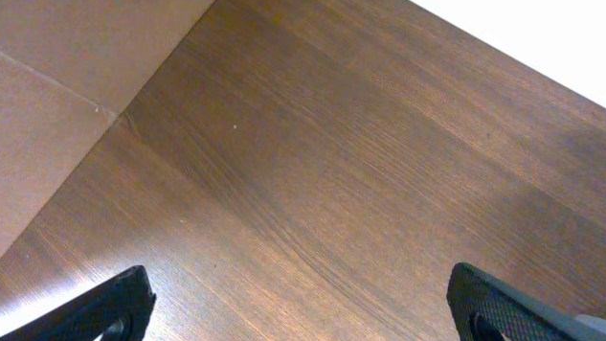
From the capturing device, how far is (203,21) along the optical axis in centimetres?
51.2

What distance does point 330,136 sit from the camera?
0.453m

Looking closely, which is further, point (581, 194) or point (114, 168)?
point (114, 168)

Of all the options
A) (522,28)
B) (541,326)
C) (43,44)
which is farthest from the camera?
(522,28)

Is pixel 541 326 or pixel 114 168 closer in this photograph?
pixel 541 326

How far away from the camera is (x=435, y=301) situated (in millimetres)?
397

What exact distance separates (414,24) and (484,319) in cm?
49.1

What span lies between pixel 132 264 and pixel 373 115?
0.410m

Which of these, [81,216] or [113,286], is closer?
[113,286]

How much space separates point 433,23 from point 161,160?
1.524ft

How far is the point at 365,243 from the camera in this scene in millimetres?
420

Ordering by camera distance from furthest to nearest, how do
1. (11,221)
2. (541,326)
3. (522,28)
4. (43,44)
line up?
(11,221), (522,28), (43,44), (541,326)

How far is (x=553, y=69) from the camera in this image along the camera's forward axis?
0.426 metres

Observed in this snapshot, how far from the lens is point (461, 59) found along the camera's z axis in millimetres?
457

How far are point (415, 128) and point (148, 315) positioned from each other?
42.0 cm

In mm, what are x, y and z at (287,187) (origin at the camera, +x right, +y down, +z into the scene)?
(-22, 24, 445)

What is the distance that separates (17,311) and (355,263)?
1.616 ft

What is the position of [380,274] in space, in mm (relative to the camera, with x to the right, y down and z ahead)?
(103, 137, 410)

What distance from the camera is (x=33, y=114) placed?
0.385 meters

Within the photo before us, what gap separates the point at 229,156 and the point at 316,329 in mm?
267

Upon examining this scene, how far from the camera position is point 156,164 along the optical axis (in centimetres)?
47.1

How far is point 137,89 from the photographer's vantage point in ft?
1.617

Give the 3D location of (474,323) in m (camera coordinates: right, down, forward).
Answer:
(0.047, 0.041, 0.083)
